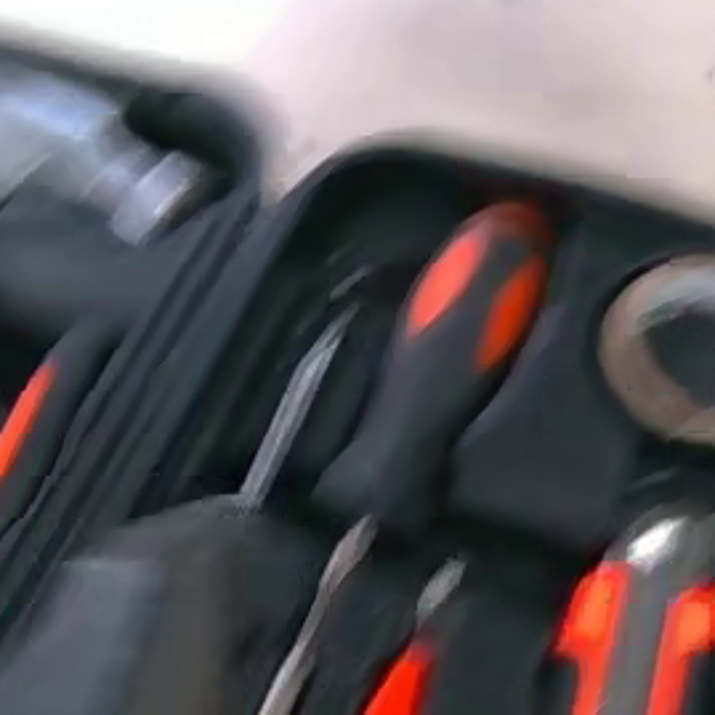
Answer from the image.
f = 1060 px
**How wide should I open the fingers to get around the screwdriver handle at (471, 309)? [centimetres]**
2.1 centimetres or so.

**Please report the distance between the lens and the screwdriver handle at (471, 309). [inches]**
8.5 inches from the camera.

